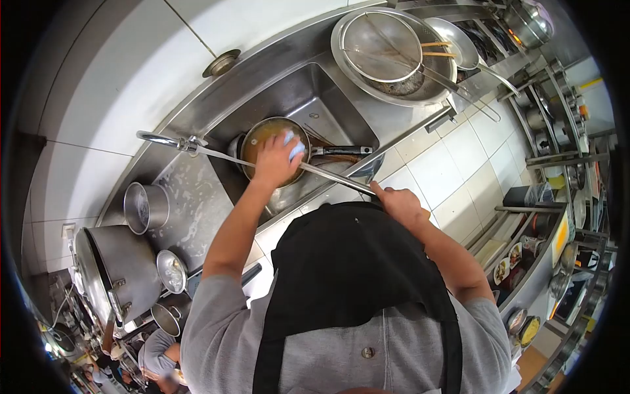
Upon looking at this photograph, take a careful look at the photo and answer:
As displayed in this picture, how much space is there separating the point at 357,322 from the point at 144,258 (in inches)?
28.88

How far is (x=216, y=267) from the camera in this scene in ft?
1.080

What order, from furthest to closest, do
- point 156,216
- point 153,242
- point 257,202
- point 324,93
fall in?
point 324,93 → point 153,242 → point 156,216 → point 257,202

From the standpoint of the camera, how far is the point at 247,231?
15.56 inches

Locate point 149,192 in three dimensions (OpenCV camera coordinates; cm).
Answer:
(-59.7, -0.8, 54.1)

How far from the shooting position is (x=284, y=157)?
19.33 inches

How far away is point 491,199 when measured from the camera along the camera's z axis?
130.6cm

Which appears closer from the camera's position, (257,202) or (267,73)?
(257,202)

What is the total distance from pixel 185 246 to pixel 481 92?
53.55 inches

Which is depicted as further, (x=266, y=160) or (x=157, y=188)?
(x=157, y=188)

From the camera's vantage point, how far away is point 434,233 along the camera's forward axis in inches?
15.07

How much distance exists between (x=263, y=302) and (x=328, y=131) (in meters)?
0.715

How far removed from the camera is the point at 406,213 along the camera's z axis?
42.1 cm

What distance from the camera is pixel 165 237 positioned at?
23.26 inches

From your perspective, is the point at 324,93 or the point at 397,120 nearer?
the point at 397,120

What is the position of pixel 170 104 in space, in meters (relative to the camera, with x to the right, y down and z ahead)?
(-0.394, -0.246, 0.405)

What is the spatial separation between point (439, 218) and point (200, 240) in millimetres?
1544

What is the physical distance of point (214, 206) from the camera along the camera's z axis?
0.568 meters

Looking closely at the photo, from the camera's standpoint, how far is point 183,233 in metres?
0.578

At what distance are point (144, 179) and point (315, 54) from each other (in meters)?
0.723

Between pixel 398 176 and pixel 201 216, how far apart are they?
4.045 ft

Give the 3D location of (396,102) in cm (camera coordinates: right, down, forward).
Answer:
(19.2, -21.8, 41.7)

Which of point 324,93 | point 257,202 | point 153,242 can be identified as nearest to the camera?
point 257,202
